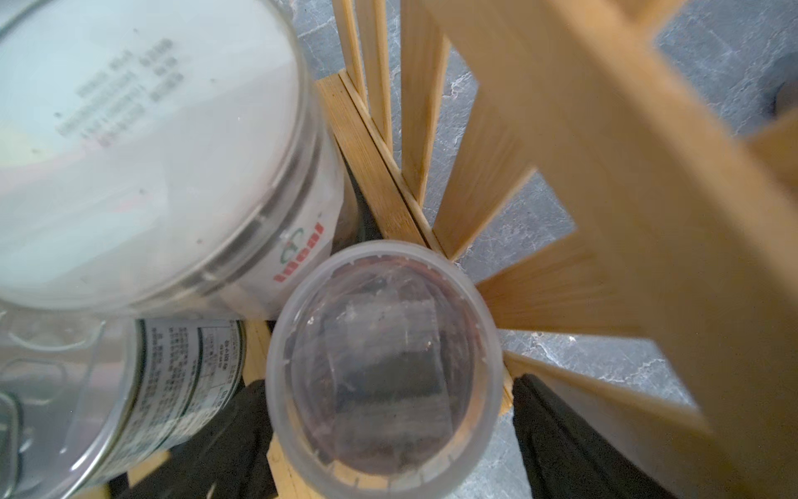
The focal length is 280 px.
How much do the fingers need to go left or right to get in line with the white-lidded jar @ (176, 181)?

4.5 cm to the left

